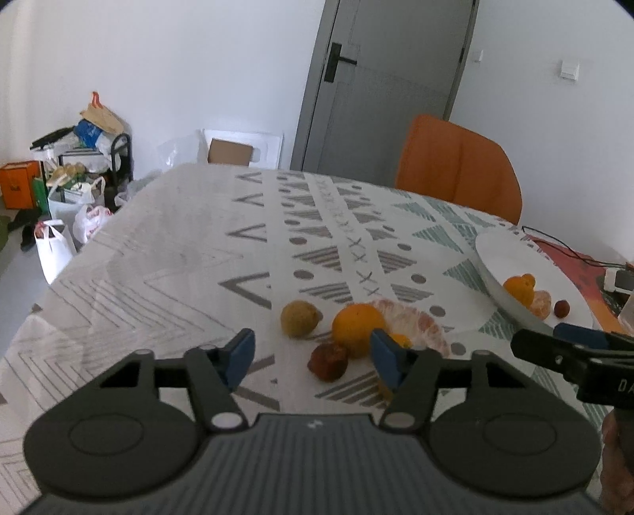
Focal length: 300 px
To check whether a tray fits between them, you run a ruler from the peeled citrus toward the yellow-brown fruit at (298, 324). Which way in the picture does it point, left or right?
Left
If someone said the yellow-brown fruit at (298, 324) is to the right of the peeled citrus in this photo, would they be wrong?
Yes
